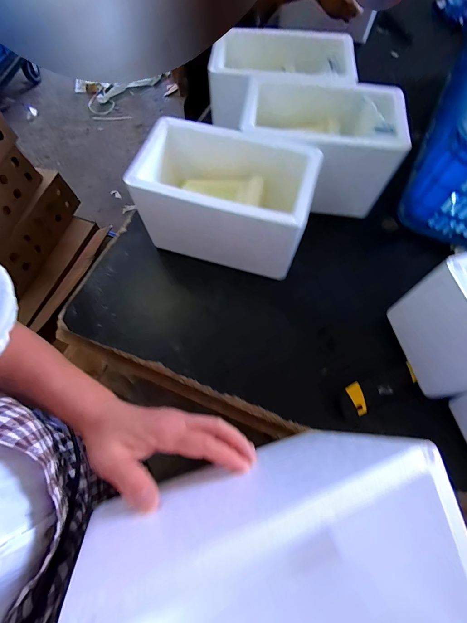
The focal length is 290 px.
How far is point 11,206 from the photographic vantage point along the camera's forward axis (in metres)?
0.90

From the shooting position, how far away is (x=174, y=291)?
512 mm

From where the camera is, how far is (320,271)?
0.52m

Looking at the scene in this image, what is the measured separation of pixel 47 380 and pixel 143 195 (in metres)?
0.27

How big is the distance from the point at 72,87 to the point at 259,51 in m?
1.91

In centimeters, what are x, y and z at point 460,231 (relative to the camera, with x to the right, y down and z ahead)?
(40.3, -14.3, 50.7)

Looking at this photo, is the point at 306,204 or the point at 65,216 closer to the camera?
the point at 306,204

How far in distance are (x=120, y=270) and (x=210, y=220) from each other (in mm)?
212

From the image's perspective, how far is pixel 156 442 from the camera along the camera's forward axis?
25.5 cm

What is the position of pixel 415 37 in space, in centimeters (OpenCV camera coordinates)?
(53.6, -80.6, 84.0)

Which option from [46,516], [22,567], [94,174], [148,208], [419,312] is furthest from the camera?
[94,174]

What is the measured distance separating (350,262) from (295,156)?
0.21m

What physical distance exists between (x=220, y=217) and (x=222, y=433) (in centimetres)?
27.4

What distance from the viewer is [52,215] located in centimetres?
102.9

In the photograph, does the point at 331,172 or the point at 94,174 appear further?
the point at 94,174

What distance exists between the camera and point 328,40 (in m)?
0.55

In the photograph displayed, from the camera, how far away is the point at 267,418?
1.389 ft

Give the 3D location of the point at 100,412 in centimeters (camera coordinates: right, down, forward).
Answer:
(-13.1, 10.0, 28.1)

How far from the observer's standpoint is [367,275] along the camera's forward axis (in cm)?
50.2

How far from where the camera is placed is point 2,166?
2.805 feet

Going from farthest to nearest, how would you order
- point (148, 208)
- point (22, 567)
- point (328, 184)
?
point (328, 184) > point (148, 208) > point (22, 567)

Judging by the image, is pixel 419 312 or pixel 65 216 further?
pixel 65 216

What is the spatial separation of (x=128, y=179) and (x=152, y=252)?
0.15 metres
